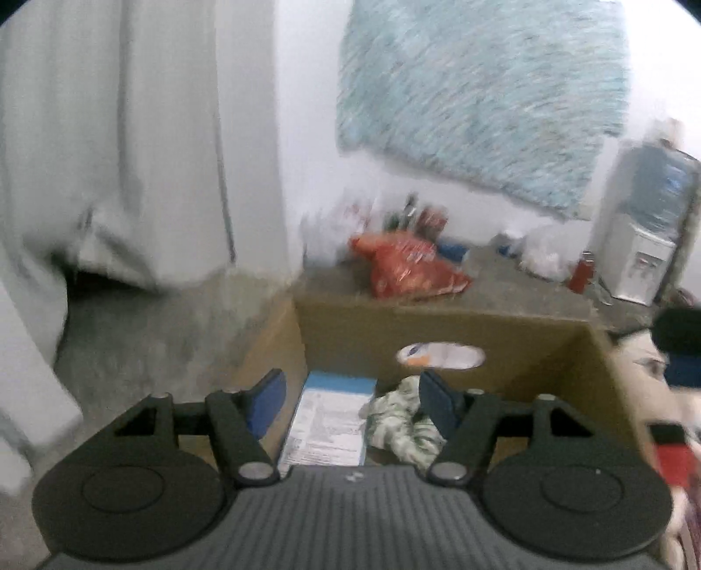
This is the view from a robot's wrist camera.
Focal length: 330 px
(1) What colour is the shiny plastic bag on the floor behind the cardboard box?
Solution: The shiny plastic bag is red.
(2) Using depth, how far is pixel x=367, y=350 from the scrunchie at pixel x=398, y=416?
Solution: 0.068 m
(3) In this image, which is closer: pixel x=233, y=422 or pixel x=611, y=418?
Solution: pixel x=233, y=422
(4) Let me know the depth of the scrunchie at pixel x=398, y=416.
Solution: 0.261 m
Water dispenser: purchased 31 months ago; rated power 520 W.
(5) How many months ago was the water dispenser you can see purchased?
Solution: 31 months ago
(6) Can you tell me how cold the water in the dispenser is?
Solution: I can't tell the water's temperature from what I see.
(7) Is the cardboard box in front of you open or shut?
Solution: Open
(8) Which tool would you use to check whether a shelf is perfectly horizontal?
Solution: A spirit level
